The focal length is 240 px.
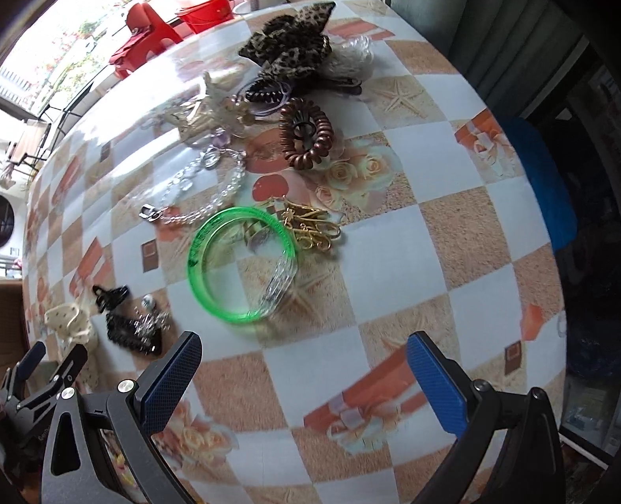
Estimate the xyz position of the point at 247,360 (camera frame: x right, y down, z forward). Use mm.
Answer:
(-44, 76, 153)

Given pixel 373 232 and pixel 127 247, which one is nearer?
pixel 373 232

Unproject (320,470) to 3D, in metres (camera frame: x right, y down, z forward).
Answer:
(0.010, 0.169, 0.131)

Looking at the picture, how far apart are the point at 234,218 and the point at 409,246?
124mm

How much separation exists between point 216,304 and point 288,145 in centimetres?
12.6

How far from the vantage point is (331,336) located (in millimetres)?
150

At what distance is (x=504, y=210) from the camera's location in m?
0.146

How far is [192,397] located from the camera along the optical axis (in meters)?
0.153

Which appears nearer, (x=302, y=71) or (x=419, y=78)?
(x=302, y=71)

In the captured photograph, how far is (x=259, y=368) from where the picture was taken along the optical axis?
5.96 inches

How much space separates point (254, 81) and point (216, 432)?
0.309 metres

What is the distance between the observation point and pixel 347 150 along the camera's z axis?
6.61 inches

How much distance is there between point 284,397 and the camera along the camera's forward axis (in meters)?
0.146

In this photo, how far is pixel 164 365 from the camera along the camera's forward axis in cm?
7.5

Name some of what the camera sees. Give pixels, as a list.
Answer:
- leopard-print scrunchie (290, 47)
- brown spiral hair tie (305, 132)

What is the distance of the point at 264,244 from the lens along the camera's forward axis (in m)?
0.164

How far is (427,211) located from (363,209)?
46mm
